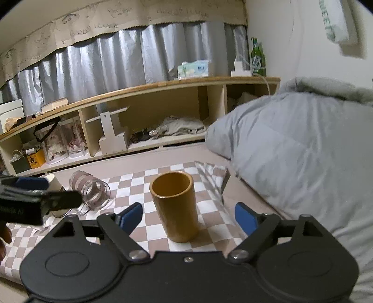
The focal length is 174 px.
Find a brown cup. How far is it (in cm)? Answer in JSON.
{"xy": [175, 205], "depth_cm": 25.2}
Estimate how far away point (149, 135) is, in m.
0.884
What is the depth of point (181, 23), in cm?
82.4
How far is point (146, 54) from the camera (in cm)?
87.6
